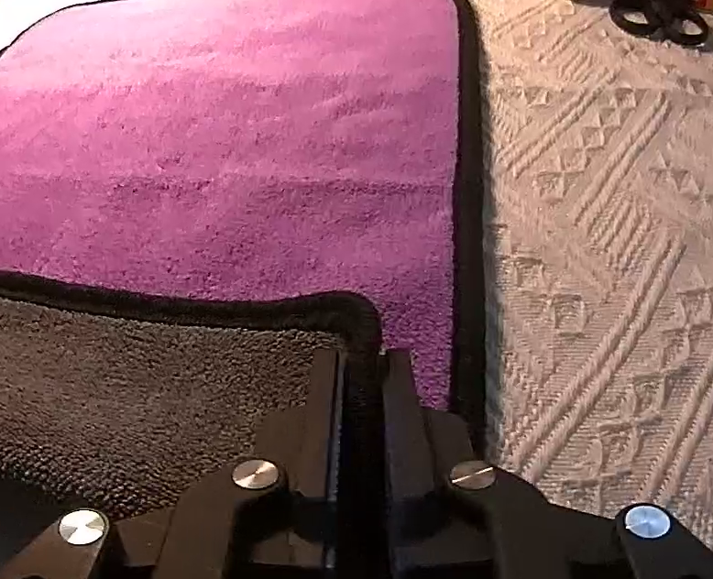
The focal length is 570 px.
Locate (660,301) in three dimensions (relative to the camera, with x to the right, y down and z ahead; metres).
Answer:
(0.089, 0.006, 0.150)

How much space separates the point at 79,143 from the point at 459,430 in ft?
0.670

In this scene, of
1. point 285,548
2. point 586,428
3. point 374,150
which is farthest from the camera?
point 374,150

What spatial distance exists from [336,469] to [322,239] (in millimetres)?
98

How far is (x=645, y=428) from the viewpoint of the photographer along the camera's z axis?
0.127m

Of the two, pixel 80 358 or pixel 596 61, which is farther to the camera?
pixel 596 61

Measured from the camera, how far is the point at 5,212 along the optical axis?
0.195 m

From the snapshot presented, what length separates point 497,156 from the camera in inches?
7.73

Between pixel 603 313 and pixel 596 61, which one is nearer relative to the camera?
pixel 603 313

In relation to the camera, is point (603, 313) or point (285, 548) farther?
point (603, 313)

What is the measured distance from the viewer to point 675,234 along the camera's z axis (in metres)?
0.164

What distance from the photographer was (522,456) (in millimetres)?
128

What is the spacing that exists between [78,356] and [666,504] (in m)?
0.157

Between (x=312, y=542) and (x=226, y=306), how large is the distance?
93 mm

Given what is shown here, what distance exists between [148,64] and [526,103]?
0.187m

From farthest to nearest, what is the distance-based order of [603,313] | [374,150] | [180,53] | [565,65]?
[180,53] → [565,65] → [374,150] → [603,313]

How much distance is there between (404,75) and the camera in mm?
229

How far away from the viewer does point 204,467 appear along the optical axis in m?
0.119

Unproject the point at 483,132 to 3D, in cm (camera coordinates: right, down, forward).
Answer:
(4.9, -6.0, 20.7)

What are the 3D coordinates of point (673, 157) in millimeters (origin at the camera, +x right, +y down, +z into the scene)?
(121, -47, 187)

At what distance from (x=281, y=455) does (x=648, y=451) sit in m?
0.091

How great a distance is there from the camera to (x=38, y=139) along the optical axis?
0.225 metres

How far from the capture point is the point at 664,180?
181mm
